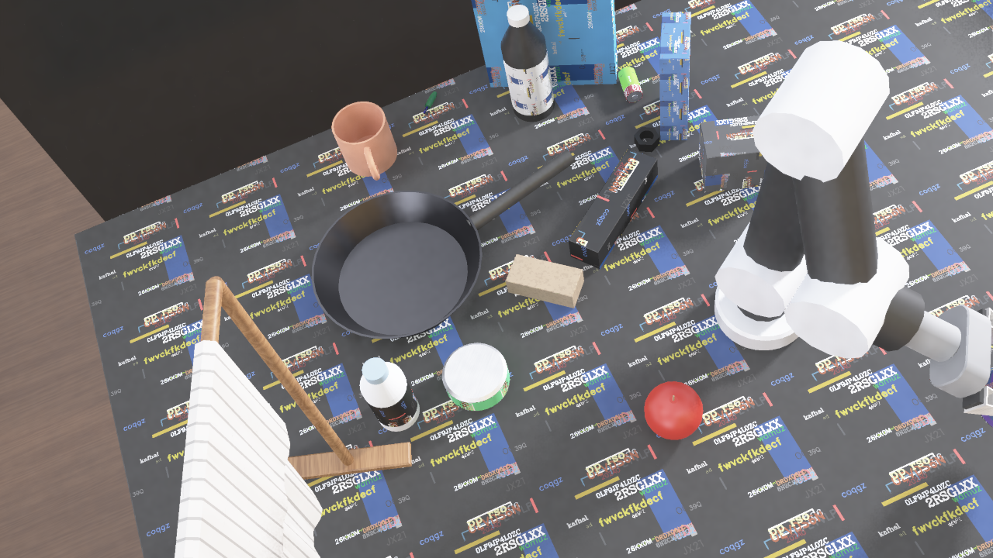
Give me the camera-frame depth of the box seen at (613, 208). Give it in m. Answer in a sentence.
Relative to the camera, the box seen at (613, 208) sits at a depth of 1.38 m.
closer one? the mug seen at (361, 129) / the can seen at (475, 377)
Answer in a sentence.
In the depth comparison of the mug seen at (361, 129) and the can seen at (475, 377), the closer one is the can.
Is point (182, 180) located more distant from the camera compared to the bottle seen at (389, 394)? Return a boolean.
true
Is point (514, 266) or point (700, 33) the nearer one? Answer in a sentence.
Between point (700, 33) and point (514, 266), the nearer to the camera turns out to be point (514, 266).
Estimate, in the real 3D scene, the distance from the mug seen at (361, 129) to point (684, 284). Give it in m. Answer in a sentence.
The actual distance between the mug seen at (361, 129) and point (684, 284) is close to 0.55 m.
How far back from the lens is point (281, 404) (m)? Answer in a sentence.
From where the picture was taken, point (281, 404) is about 1.35 m away.
